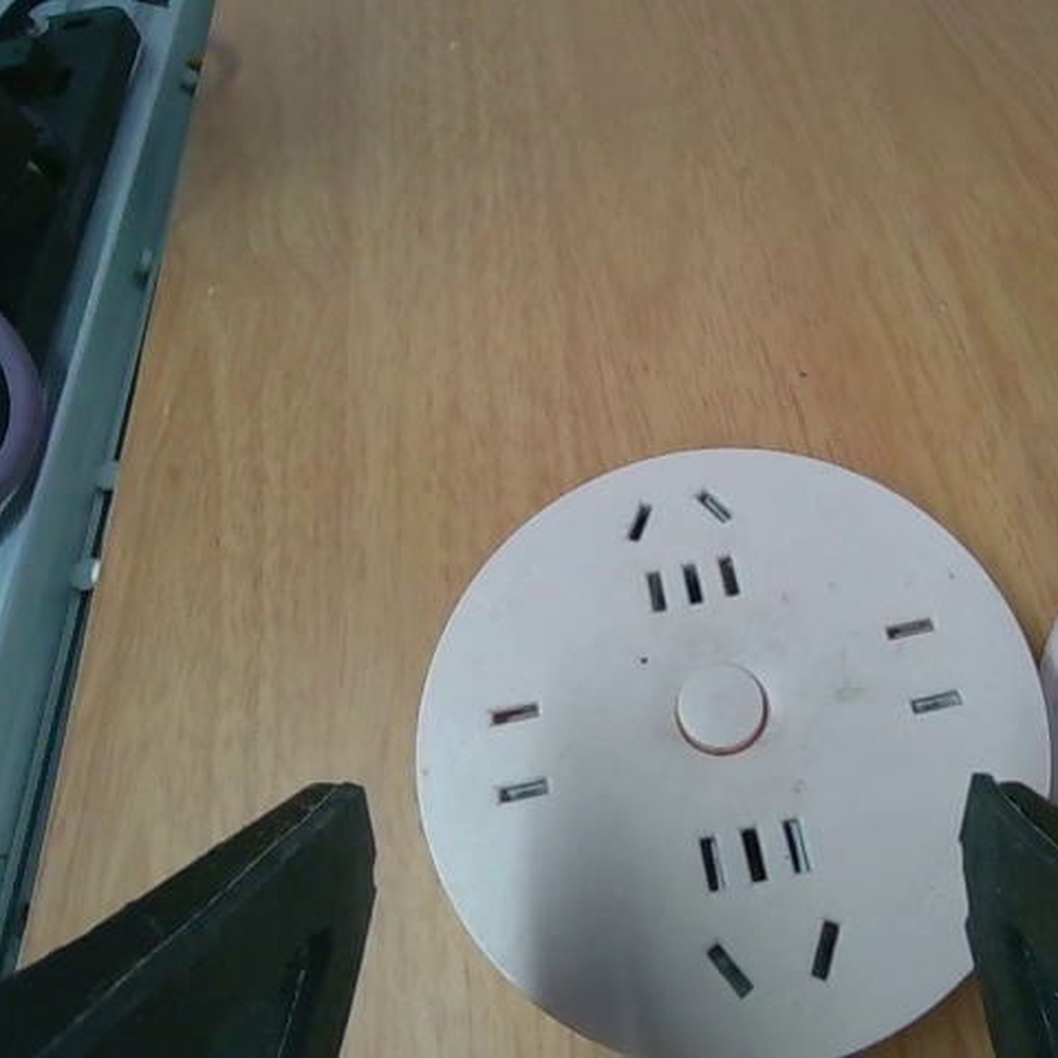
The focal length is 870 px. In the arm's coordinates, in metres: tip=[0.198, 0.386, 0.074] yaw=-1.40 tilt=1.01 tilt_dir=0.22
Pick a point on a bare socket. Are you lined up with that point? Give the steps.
Bare socket: at (730, 730)
Spot straight below the gripper: (685, 886)
Gap right in the picture ~ 0.007 m
Gap up in the picture ~ 0.022 m
Picture right, in the arm's axes = (cos(yaw), sin(yaw)) = (cos(-1.40), sin(-1.40)) = (0.170, -0.985)
Picture up, in the arm's axes = (-sin(yaw), cos(yaw)) = (0.985, 0.170)
Move = gap right * picture right + gap up * picture up = 0.007 * (0.170, -0.985) + 0.022 * (0.985, 0.170) = (0.023, -0.003) m
New position = tip + move = (0.198, 0.386) + (0.023, -0.003) = (0.221, 0.383) m
Length of the move = sqrt(0.023**2 + (-0.003)**2) = 0.023 m
Lined up (within 0.02 m)? 0.023 >= 0.02, so no
